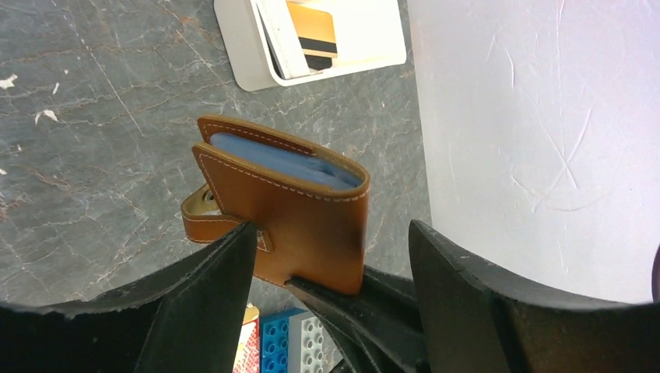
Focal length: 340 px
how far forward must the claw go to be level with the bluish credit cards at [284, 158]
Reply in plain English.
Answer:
To be level with the bluish credit cards at [284, 158], the gripper must still advance 17 millimetres.
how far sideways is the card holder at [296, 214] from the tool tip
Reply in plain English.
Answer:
Lining my fingers up with the card holder at [296, 214] takes a sideways move of 14 millimetres left.
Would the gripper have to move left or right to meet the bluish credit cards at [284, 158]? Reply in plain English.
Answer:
With respect to the fingers, the bluish credit cards at [284, 158] is located on the left.
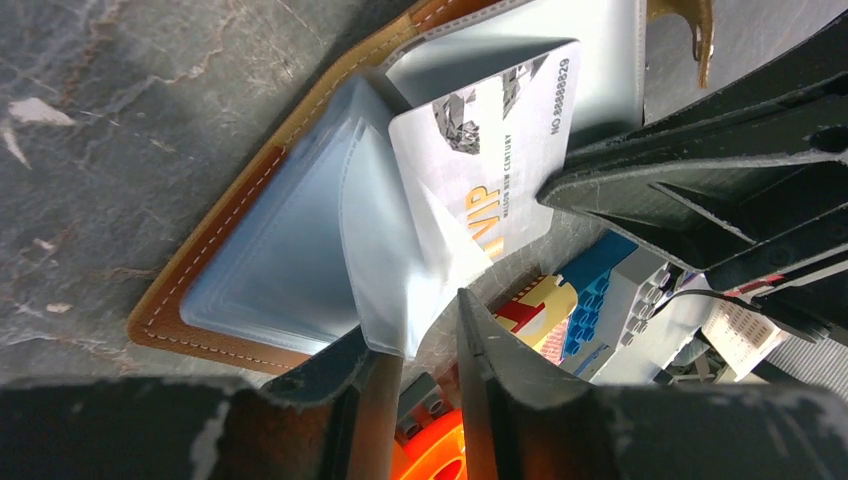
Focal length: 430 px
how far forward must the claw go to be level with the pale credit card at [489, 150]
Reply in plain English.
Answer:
To be level with the pale credit card at [489, 150], the gripper must still advance 16 millimetres.
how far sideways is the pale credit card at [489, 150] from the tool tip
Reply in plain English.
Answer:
Lining my fingers up with the pale credit card at [489, 150] takes a sideways move of 18 millimetres right.
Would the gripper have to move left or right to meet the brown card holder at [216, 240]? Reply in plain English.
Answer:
With respect to the fingers, the brown card holder at [216, 240] is located on the left.
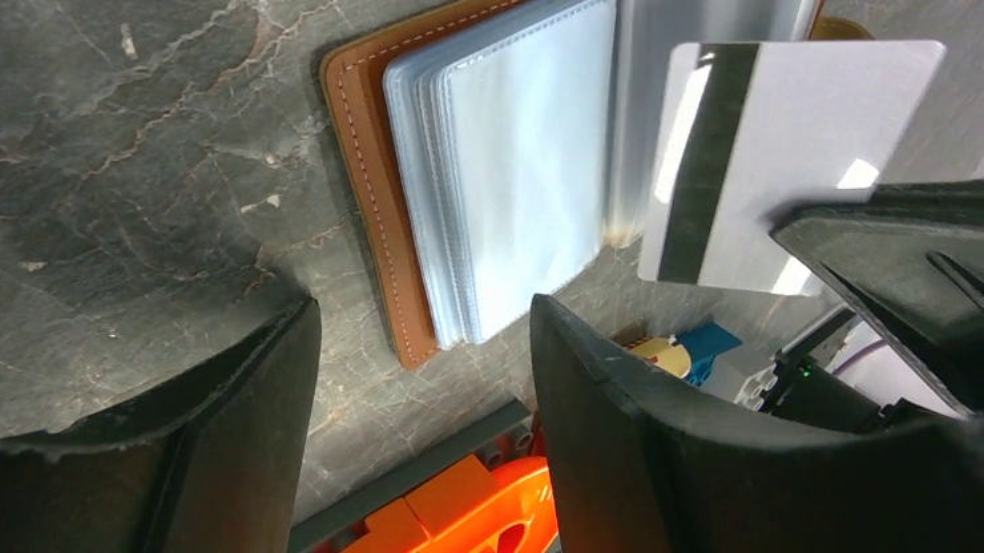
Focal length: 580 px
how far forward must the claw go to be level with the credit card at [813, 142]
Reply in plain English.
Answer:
To be level with the credit card at [813, 142], the gripper must still advance 30 millimetres.
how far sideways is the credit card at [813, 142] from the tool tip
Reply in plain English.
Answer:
Lining my fingers up with the credit card at [813, 142] takes a sideways move of 100 millimetres right.
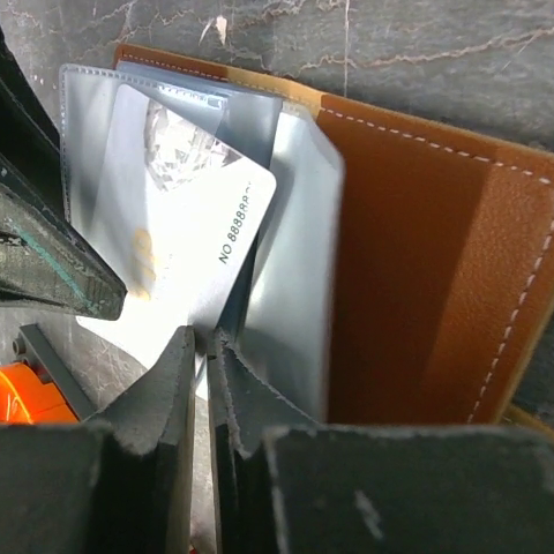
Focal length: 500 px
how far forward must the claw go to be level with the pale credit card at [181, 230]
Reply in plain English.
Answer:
To be level with the pale credit card at [181, 230], the gripper must still advance 17 millimetres.
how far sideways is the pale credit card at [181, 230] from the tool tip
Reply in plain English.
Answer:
Lining my fingers up with the pale credit card at [181, 230] takes a sideways move of 5 millimetres left.
